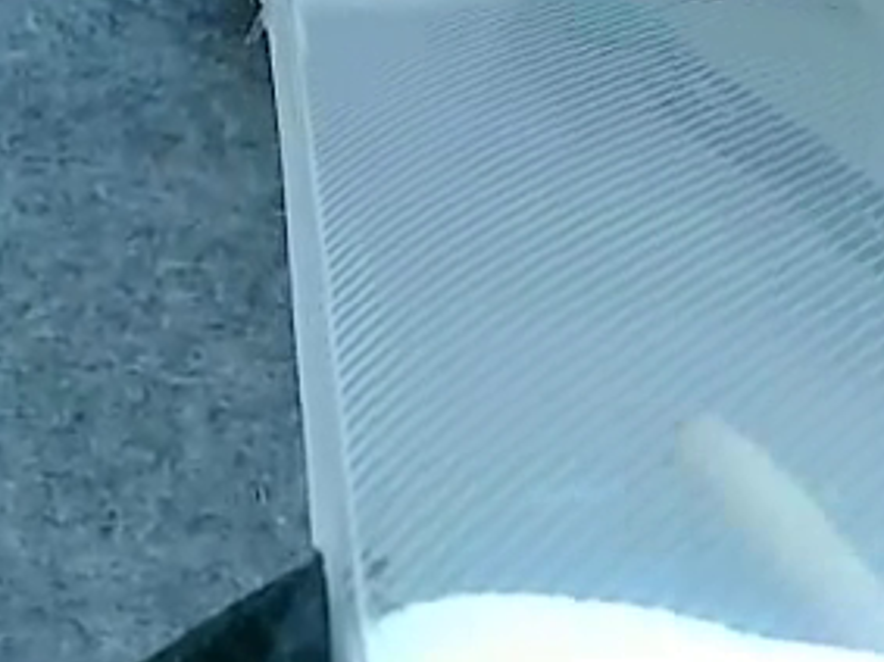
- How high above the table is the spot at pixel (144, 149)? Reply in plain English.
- It's 0.0 centimeters up.
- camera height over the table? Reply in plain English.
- It's 26.8 centimeters up.
